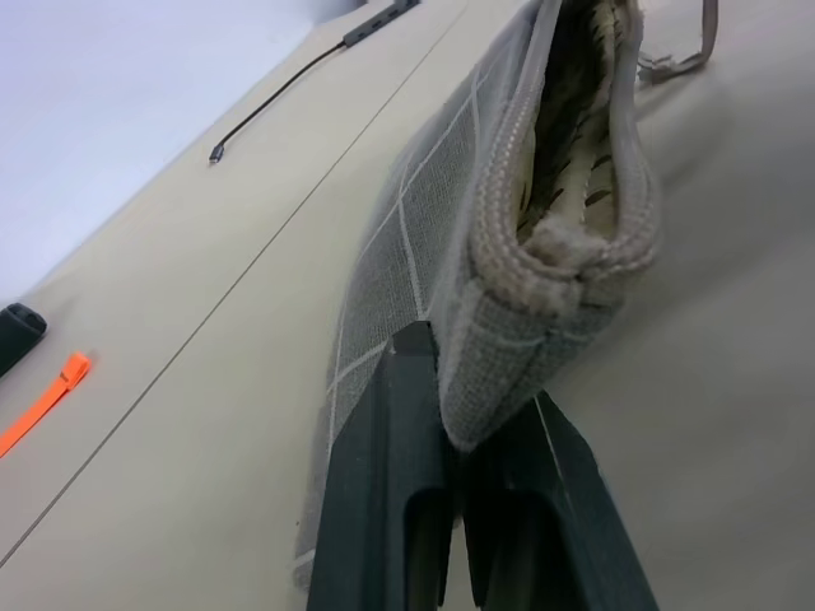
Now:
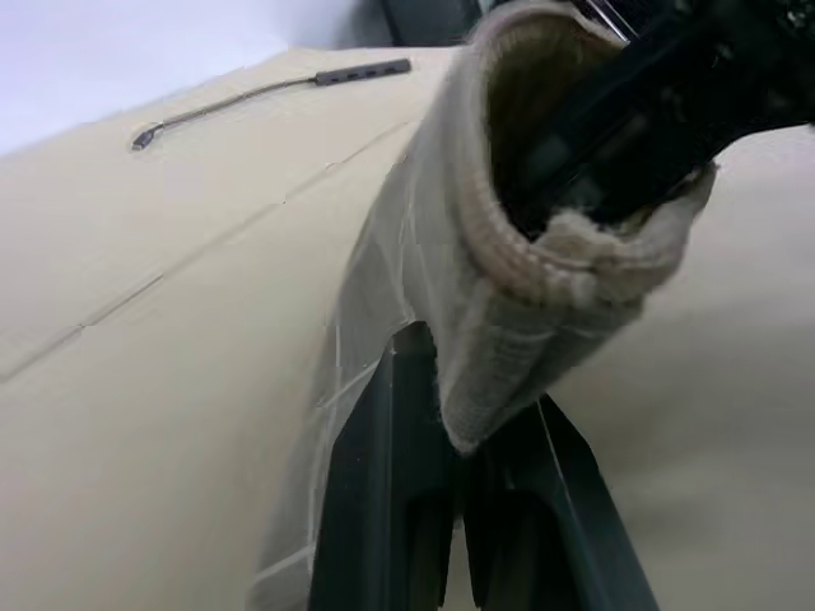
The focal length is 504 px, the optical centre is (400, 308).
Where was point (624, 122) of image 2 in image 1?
moved
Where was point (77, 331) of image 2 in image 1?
[212, 309]
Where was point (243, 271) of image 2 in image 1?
[328, 219]
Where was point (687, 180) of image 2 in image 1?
on the gripper
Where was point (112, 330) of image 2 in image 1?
[238, 299]
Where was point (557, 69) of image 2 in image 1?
on the gripper
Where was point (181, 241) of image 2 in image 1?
[270, 215]
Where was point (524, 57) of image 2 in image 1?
on the gripper
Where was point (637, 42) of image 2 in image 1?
out of view
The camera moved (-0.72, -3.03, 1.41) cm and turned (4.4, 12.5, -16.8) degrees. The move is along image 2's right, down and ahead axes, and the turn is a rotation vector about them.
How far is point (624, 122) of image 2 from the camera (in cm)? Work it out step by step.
Same point in image 1: it moved, so can't triangulate
Depth by eye ≈ 7.4 cm
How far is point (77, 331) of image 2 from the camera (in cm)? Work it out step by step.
Same point in image 1: (212, 309)
Lens distortion: small
With the camera's turn undone = (212, 309) rotated by (-4.4, -12.5, 16.8) degrees = (78, 272)
Disparity in y = 272 - 331 = -59 px
Pixels from centre = 272 - 308 = -36 px
Depth = (focal length × move down - pixels from centre × move ahead) / disparity = (504 × (-3.03) - (-36) × 1.41) / (-59) = (-1527.12 - (-50.76)) / (-59) = -1476.36 / (-59) = 25.0 cm
